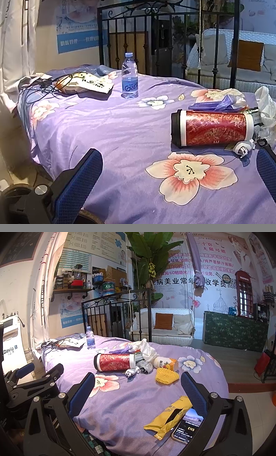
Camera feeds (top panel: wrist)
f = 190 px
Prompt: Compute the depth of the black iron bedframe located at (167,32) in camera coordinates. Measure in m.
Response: 1.884 m.

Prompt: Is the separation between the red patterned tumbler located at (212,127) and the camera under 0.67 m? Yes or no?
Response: Yes.

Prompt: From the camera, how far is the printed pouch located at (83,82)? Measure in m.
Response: 0.786 m.

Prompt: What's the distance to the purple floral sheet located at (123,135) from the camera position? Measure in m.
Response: 0.485 m.

